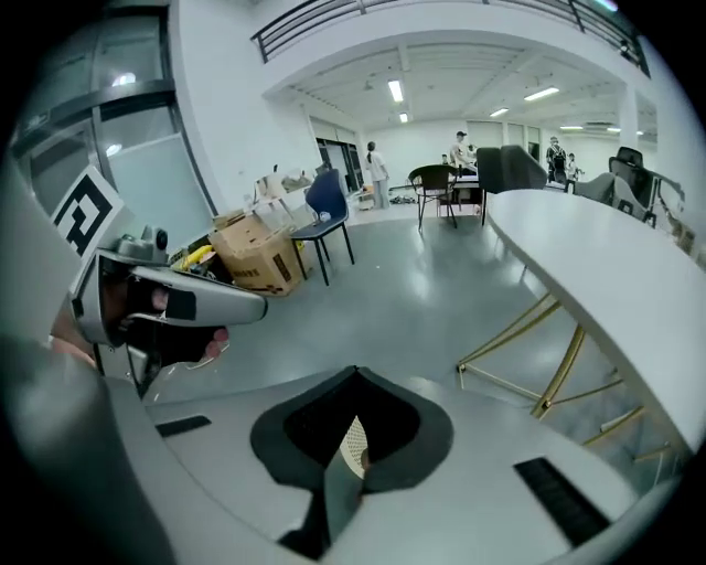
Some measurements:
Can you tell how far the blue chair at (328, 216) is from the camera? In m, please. approximately 1.458 m
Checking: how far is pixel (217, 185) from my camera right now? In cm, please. approximately 142.2 cm
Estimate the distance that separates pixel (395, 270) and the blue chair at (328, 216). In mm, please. approximately 778 mm
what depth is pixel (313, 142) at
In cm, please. approximately 298.7 cm
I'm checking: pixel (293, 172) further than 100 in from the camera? nope
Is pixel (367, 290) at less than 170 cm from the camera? yep
